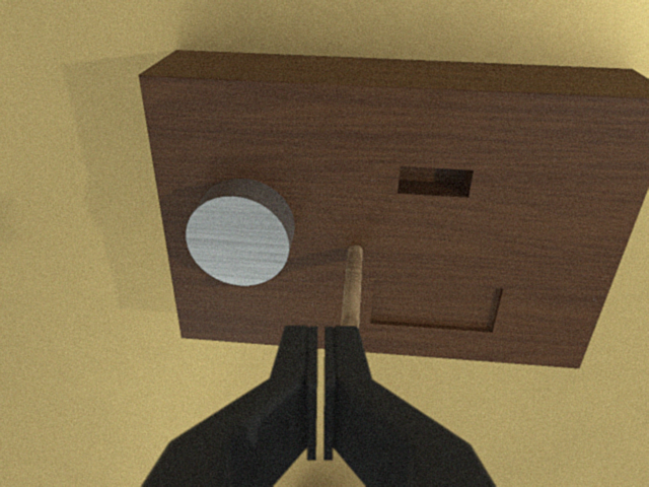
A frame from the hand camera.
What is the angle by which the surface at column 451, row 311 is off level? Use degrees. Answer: 0 deg
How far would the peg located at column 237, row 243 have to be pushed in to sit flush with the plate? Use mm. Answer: 17 mm
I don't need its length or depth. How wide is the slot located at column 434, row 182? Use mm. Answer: 13 mm
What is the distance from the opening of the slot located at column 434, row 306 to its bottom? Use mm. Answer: 3 mm
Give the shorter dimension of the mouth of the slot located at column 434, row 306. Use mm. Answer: 27 mm
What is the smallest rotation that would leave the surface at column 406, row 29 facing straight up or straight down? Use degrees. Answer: 0 deg
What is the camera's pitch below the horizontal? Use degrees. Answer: 58 deg
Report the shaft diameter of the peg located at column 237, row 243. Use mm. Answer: 45 mm
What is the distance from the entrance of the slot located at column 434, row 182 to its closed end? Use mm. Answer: 14 mm
